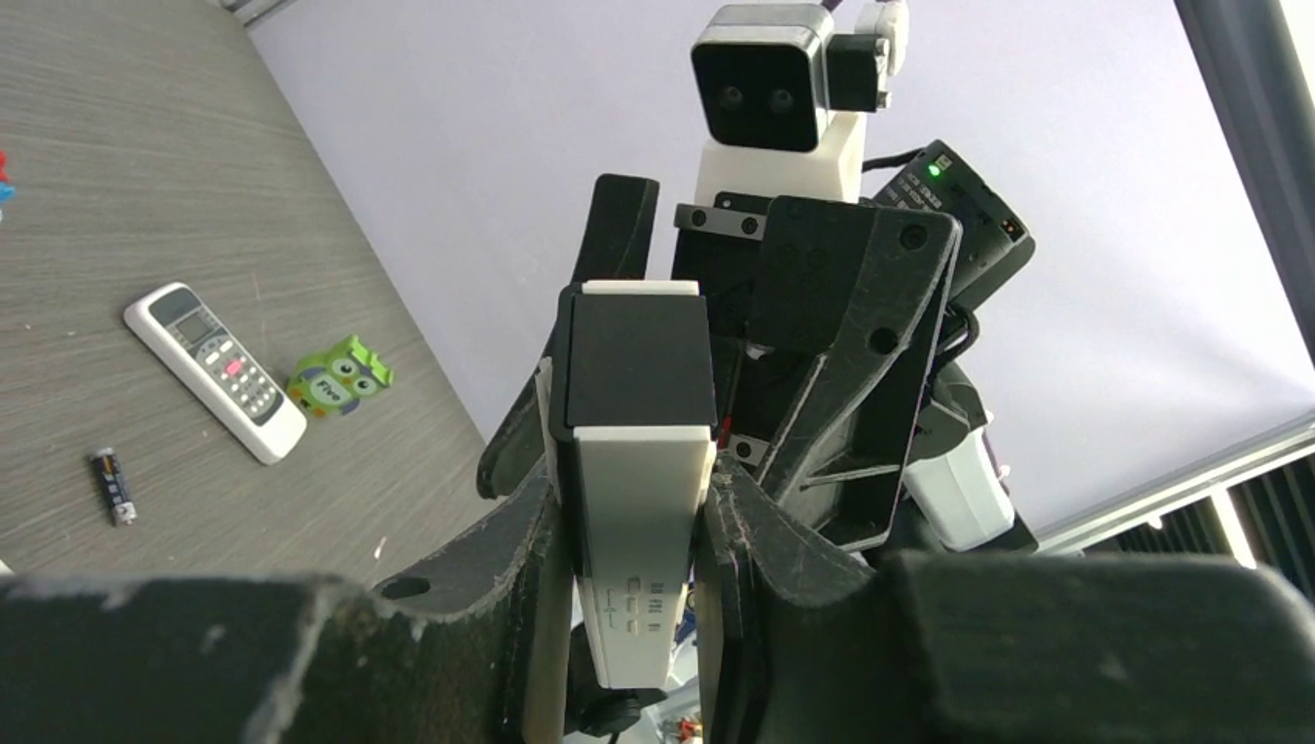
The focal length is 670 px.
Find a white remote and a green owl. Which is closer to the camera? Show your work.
White remote: at (171, 321), depth ≈ 42.9 cm
Green owl: at (340, 375), depth ≈ 52.5 cm
Compare the depths: 42.9 < 52.5
Closer to the camera: white remote
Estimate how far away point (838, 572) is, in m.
0.074
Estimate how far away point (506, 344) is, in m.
0.836
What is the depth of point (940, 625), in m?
0.033
